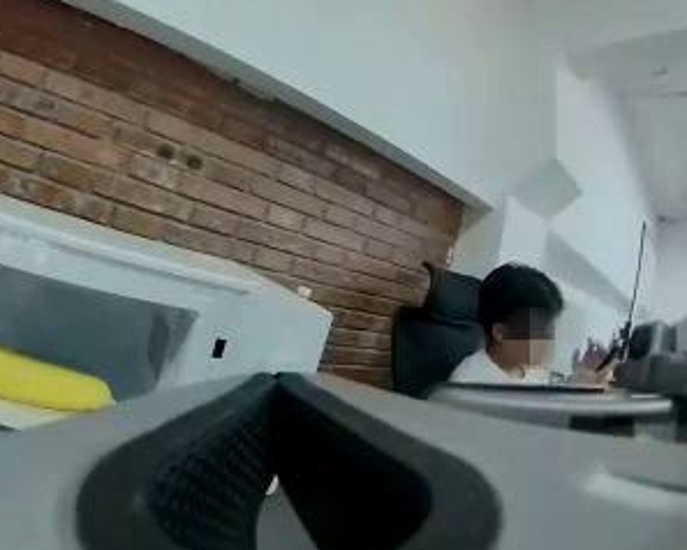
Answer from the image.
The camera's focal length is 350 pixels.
Query: Please tell me the depth of the spot at 19,315 as seen from the camera. [centimeters] Leave out the unit.
Result: 40.5
Query: Is the spot at 392,331 nearer the camera than the spot at 227,15, or is it the reverse?
Result: spot at 227,15
Query: how far away is the spot at 392,331 from the corn located at 42,380
[centimeters] Leave out the unit.
Result: 82.0
Query: distance camera the spot at 327,246
[centimeters] Leave out the unit.
Result: 102.9
Query: Which one is less deep in the scene, the spot at 10,220 or the corn located at 42,380?
Result: spot at 10,220
Query: What's the distance from my viewpoint to the spot at 216,354? [centimeters] Leave out the unit.
Result: 35.8
Query: depth of the spot at 595,199
[centimeters] Leave out the unit.
Result: 176.0
Query: What distance is there between the spot at 19,315 and the spot at 595,199? [centimeters] Leave out the unit.
Result: 238.0
